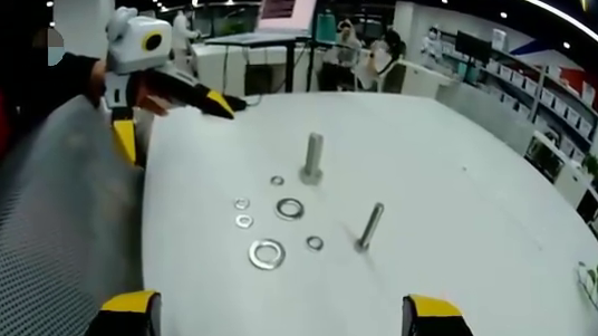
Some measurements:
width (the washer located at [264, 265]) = 36 mm.
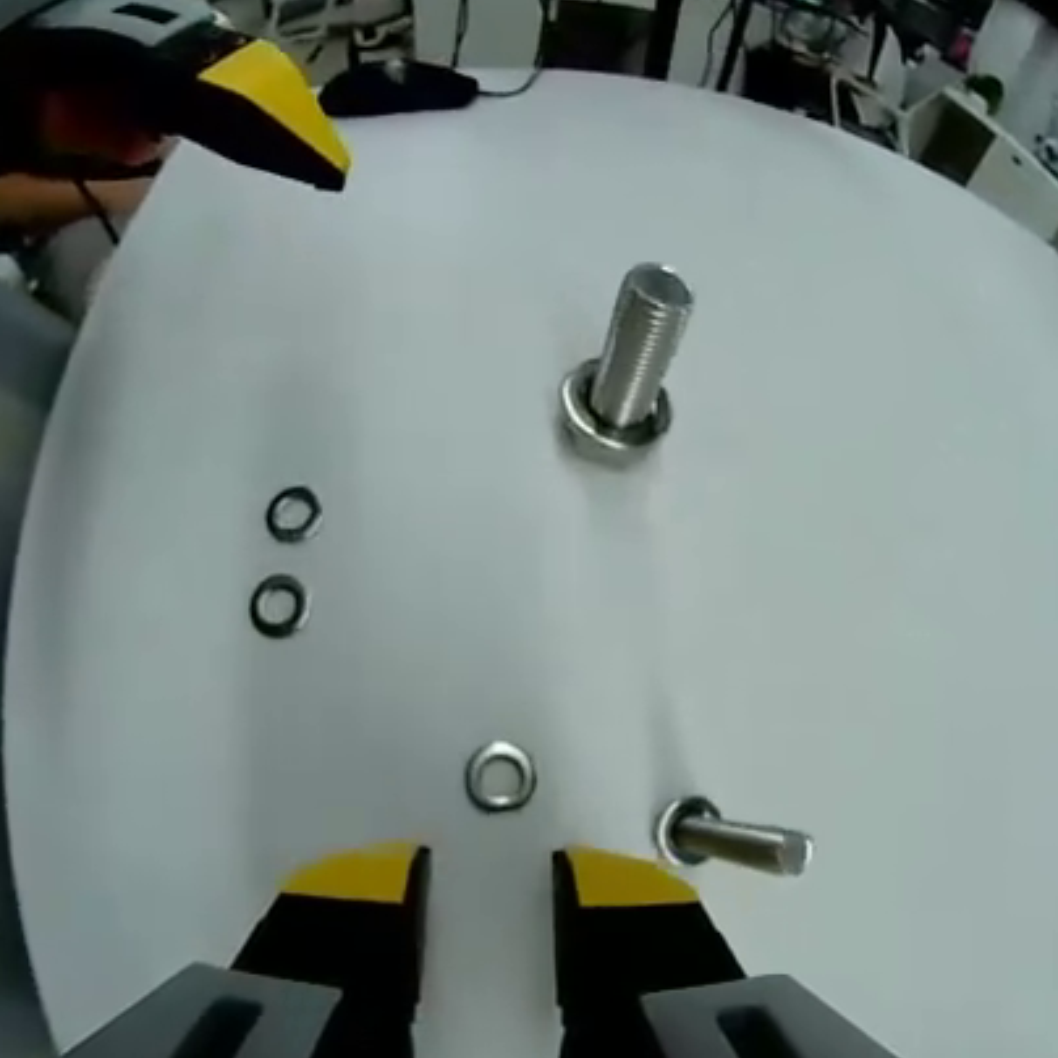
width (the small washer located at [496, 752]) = 18 mm.
